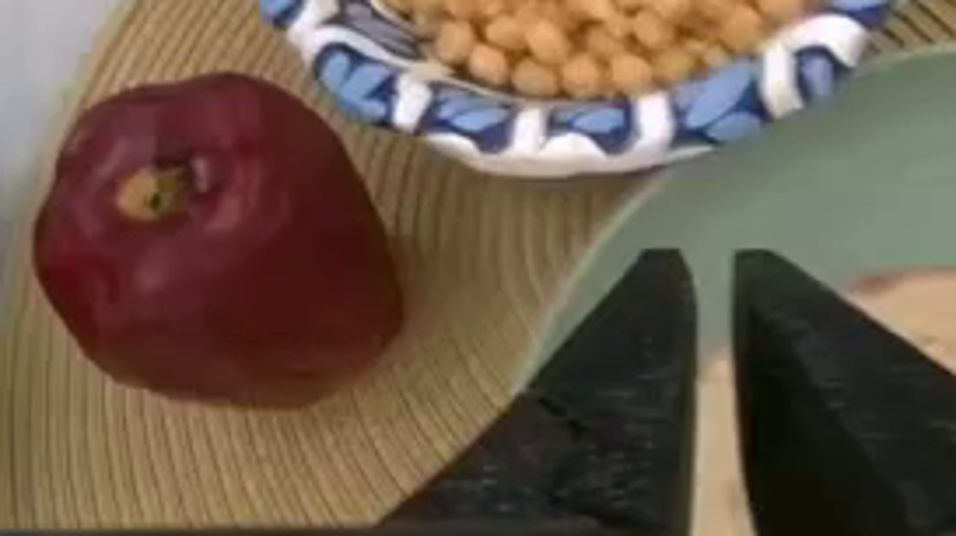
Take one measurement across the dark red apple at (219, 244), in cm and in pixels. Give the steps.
Real size ~ 6.3 cm
Edge pixels: (58, 312), (365, 184)
Size in pixels = sqrt((365 - 58)**2 + (312 - 184)**2) = 333 px
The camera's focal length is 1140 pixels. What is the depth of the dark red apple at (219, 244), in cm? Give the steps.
Depth = focal length * real size / size in pixels = 1140 * 6.3 / 333 = 21.6 cm
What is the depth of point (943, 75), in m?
0.239
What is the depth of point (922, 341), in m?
0.219
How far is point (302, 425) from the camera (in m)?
0.271
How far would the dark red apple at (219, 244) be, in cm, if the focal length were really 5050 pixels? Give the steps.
Depth = focal length * real size / size in pixels = 5050 * 6.3 / 333 = 95.5 cm
